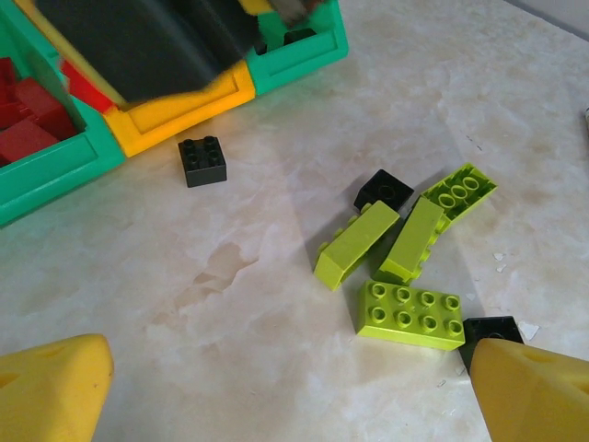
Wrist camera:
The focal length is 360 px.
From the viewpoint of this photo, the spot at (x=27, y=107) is 267 millimeters away.
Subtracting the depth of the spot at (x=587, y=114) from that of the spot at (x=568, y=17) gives 162 millimeters.
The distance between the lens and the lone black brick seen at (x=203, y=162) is 276 millimeters.
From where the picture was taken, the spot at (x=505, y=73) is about 426 millimeters away.
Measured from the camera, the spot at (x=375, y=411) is 211 millimeters away.
